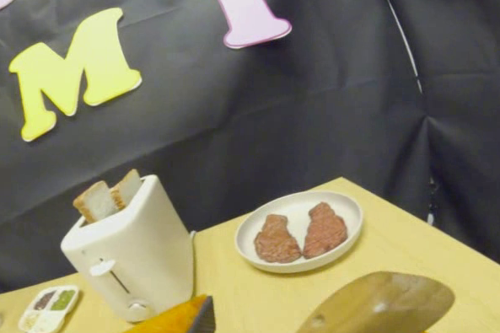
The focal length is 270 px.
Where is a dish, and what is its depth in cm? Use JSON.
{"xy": [295, 204], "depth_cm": 49.8}
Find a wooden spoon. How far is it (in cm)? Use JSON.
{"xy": [385, 308], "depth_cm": 6.6}
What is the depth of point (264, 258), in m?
0.370
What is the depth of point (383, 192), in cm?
76.0
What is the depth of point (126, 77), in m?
0.520
